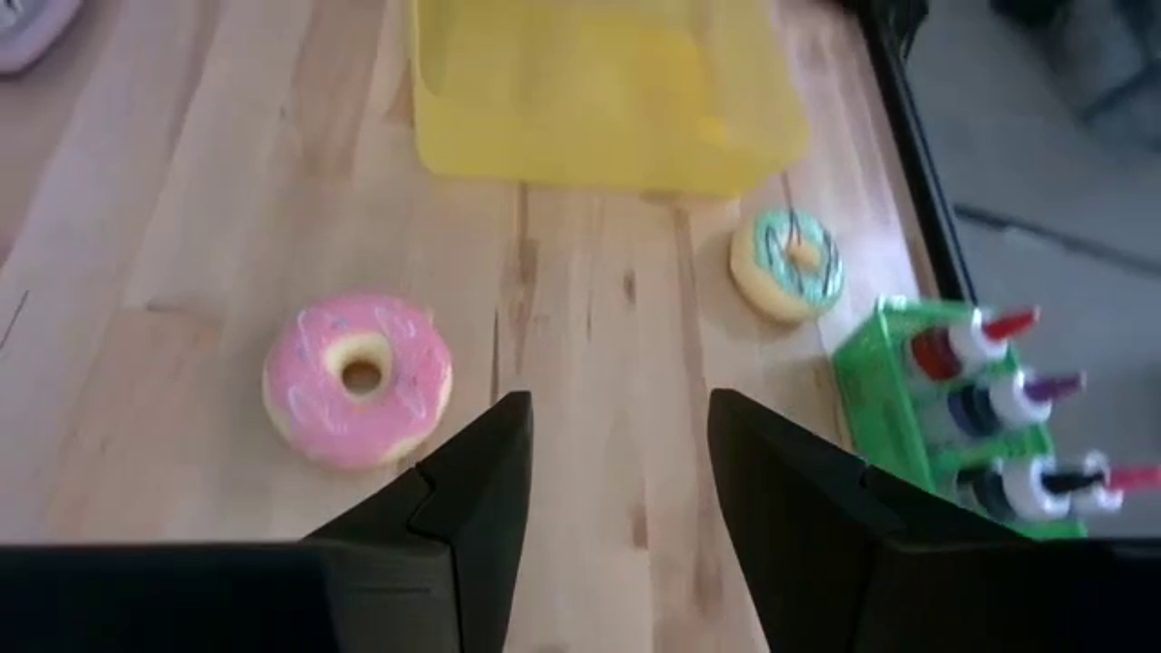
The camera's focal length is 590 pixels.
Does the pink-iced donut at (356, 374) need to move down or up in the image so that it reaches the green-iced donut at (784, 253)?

up

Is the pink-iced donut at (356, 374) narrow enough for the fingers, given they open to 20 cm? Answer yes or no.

yes

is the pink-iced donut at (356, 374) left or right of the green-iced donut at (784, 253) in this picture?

left

